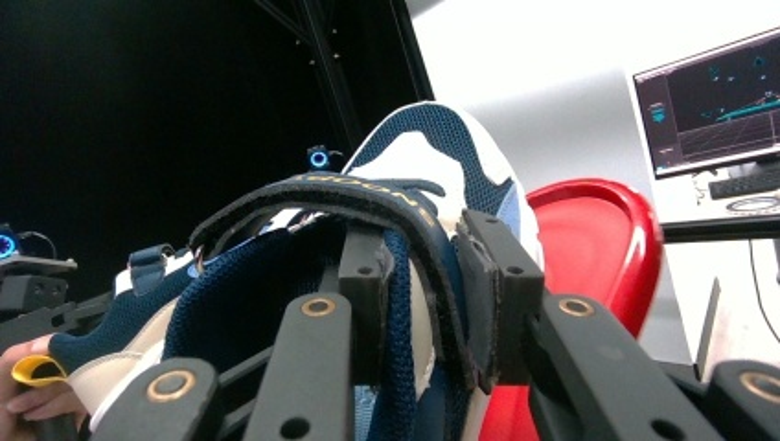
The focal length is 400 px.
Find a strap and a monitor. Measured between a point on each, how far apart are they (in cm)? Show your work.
Strap: pixel (365, 199), depth ≈ 9.0 cm
Monitor: pixel (707, 96), depth ≈ 122.7 cm
Offset in the image plane ≈ 105.9 cm
Depth offset = 122.7 - 9.0 = 113.7 cm
Straight-line distance = sqrt(offset in the image plane^2 + depth offset^2) = sqrt(105.9^2 + 113.7^2) = 155.4 cm
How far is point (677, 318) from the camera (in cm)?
144.8
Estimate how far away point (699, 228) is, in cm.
83.3
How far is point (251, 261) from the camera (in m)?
0.102
